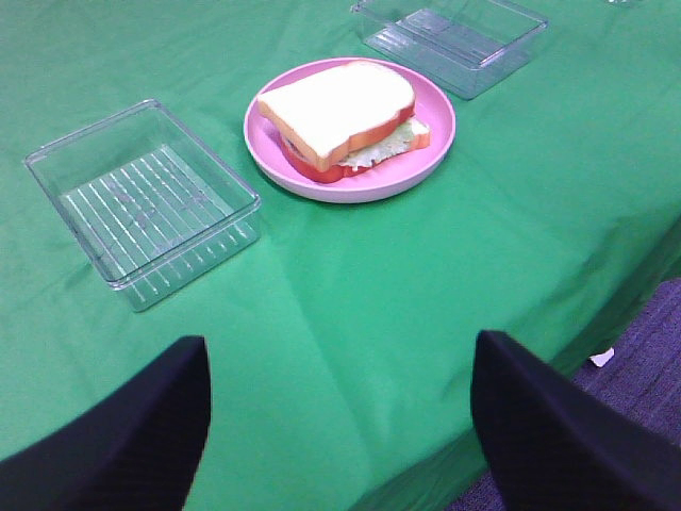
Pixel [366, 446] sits 13.7 inches from the camera.
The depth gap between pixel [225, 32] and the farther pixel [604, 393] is 14.8 inches.
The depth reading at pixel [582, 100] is 22.8 inches.
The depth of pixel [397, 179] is 19.5 inches.
